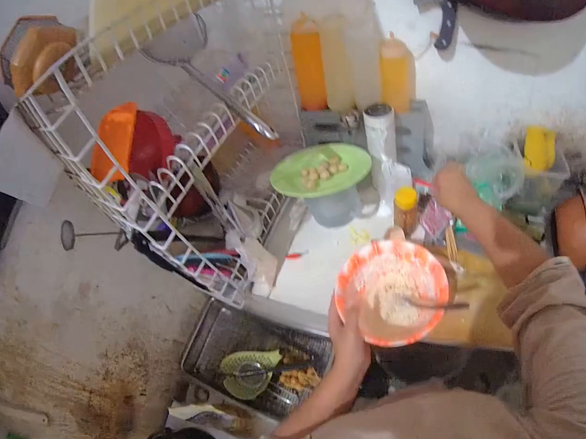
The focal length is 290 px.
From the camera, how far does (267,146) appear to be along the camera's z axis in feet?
2.587

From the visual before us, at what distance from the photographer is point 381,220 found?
25.51 inches

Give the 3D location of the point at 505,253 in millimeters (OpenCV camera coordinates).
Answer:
(285, 49, 305)

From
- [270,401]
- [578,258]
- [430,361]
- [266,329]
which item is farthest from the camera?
[430,361]

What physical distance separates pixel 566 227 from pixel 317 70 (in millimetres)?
686

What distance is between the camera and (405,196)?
20.27 inches

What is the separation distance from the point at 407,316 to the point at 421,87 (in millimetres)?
495

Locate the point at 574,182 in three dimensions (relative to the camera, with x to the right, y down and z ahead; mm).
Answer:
(770, -105, 490)

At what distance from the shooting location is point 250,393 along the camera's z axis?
26.27 inches

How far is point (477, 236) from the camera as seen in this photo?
1.190 feet

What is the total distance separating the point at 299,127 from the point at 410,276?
0.442 meters

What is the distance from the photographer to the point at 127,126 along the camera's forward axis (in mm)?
374

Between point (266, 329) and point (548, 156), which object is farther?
point (266, 329)

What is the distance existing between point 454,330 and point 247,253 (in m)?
0.419

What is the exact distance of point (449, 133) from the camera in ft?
1.967

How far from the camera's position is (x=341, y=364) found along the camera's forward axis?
0.367m

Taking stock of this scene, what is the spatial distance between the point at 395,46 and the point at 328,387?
2.011 ft

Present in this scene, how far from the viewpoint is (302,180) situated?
1.843 ft

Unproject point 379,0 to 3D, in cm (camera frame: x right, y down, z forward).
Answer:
(14.6, -43.4, 41.8)

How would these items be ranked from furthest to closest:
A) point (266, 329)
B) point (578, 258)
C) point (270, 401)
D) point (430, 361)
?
1. point (430, 361)
2. point (266, 329)
3. point (270, 401)
4. point (578, 258)

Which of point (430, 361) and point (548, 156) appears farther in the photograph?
point (430, 361)

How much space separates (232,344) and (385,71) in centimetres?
84.5
